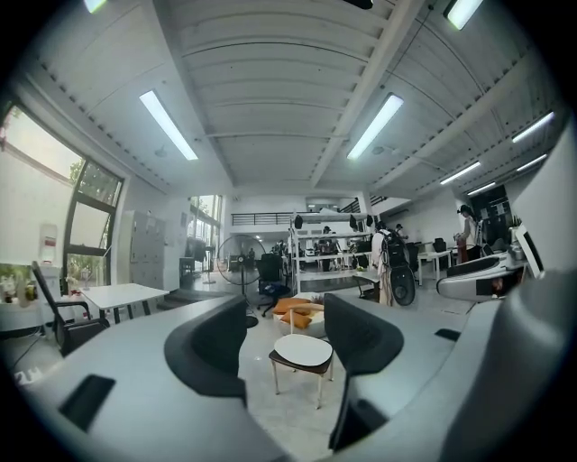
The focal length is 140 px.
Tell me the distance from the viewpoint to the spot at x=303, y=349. 0.80 m
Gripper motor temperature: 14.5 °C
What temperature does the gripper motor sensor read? 14.5 °C
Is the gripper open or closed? The gripper is open.
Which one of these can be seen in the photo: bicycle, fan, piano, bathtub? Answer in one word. Fan
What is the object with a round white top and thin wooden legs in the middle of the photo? It is a small stool.
